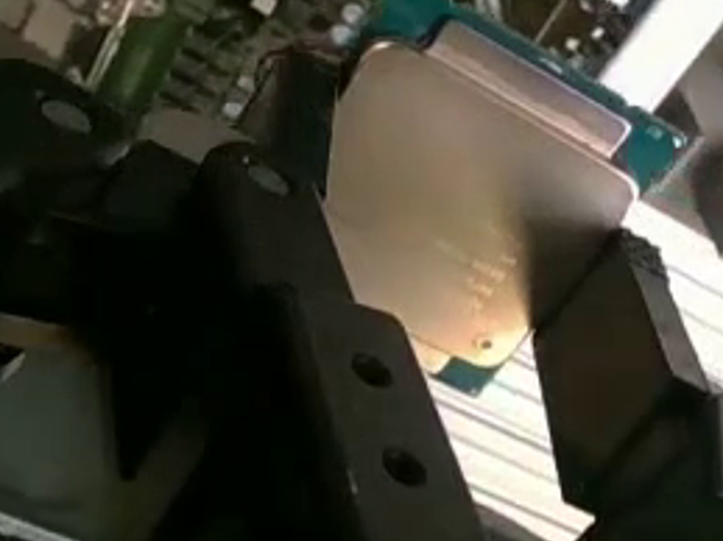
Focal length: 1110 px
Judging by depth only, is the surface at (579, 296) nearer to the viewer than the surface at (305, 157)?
No.
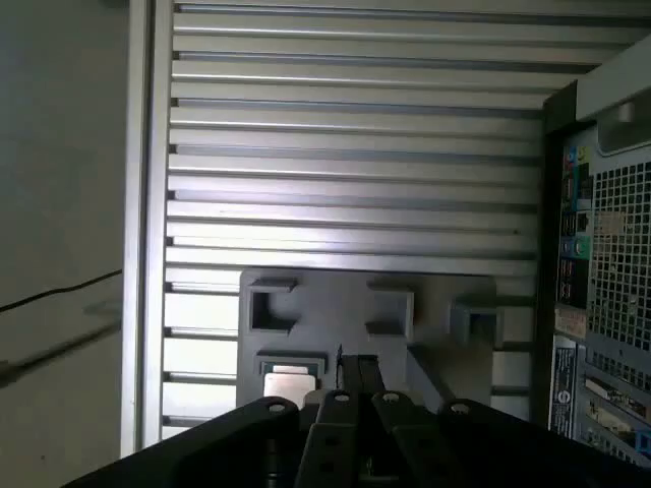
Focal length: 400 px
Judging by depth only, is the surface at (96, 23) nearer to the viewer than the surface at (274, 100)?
No.
